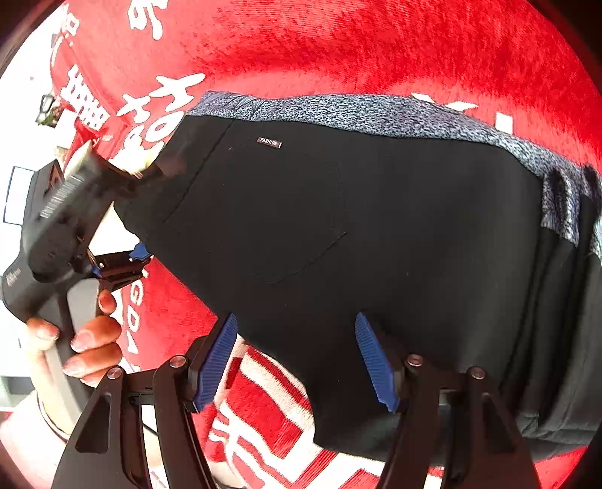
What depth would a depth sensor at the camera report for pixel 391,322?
0.114 metres
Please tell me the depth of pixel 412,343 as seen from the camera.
0.106 metres
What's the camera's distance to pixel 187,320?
0.199 metres
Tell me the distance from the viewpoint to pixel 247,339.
0.151 metres
